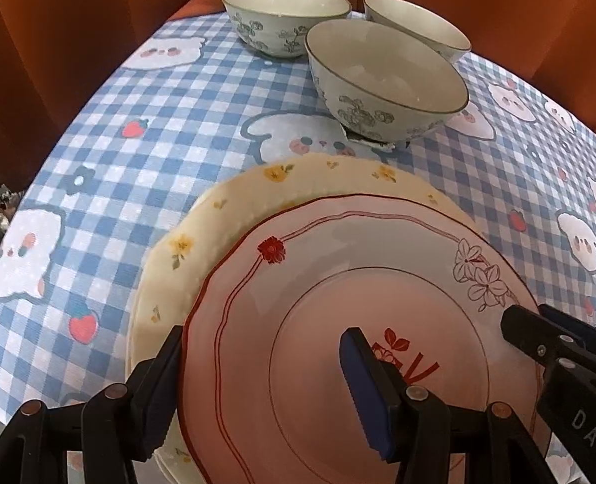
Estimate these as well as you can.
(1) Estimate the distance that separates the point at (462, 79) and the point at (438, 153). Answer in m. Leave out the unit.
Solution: 0.075
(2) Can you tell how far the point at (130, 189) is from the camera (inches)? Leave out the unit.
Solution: 7.6
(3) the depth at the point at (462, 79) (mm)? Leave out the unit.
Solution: 193
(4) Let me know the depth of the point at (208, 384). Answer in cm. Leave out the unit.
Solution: 9.2
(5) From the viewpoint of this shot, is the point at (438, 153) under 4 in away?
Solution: No.
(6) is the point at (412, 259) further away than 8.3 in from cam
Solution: No.
